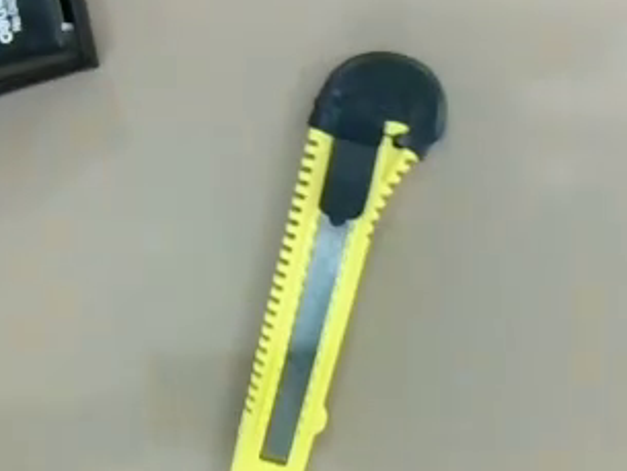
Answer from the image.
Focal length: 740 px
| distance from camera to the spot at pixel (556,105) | 0.227 m. |
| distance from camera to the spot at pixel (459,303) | 0.232 m. |
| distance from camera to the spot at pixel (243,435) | 0.227 m. |
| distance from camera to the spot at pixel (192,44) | 0.220 m. |
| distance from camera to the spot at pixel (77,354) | 0.229 m. |
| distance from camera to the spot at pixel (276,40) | 0.221 m. |
